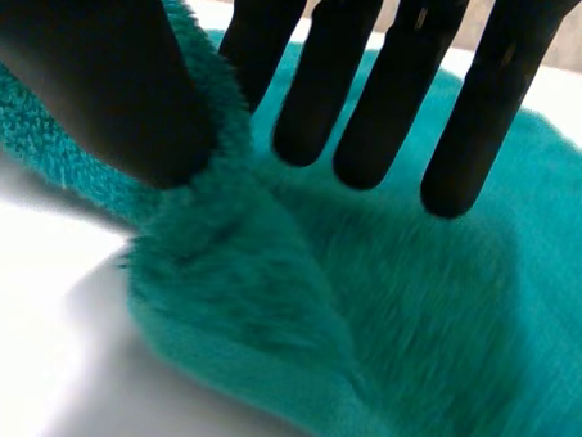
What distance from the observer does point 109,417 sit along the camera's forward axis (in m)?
0.089

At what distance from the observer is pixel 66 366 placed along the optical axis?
96 millimetres

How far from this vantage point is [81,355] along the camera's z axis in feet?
0.322

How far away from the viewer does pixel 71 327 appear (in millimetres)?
103

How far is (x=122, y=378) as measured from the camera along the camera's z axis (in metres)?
0.095

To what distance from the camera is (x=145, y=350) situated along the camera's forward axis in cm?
10.2

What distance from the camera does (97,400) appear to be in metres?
0.091

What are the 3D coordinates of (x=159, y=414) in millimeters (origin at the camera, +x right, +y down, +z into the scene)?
(-23, 35, 90)

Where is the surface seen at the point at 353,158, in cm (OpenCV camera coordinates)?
(1.6, -1.5, 12.9)

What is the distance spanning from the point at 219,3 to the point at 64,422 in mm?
654

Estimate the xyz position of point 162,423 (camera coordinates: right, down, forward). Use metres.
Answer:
(-0.023, 0.036, 0.089)

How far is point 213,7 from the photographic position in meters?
0.630

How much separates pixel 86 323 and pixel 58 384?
1.5 centimetres

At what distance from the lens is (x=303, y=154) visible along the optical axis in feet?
0.438
